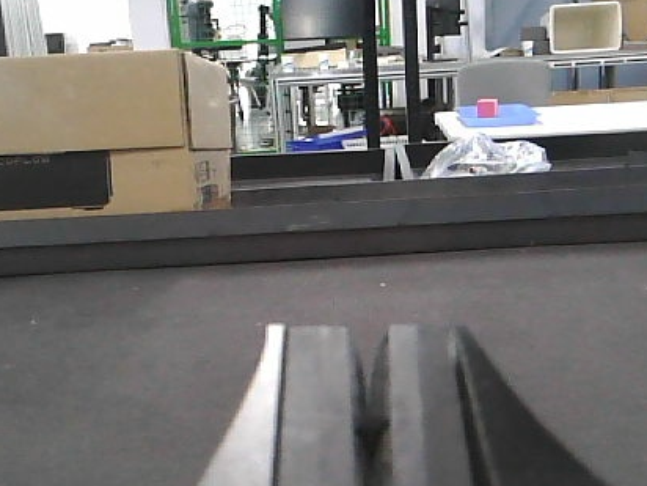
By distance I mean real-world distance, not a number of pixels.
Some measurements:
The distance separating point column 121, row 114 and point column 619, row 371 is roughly seven hundred twenty-seven millimetres.
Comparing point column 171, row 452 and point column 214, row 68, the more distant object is point column 214, row 68.
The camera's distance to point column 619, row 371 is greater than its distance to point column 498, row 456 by six hundred four millimetres.
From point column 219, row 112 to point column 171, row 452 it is six hundred ninety-two millimetres.
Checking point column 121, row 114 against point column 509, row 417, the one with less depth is point column 509, row 417.
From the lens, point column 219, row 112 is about one thousand two hundred twenty-seven millimetres away.
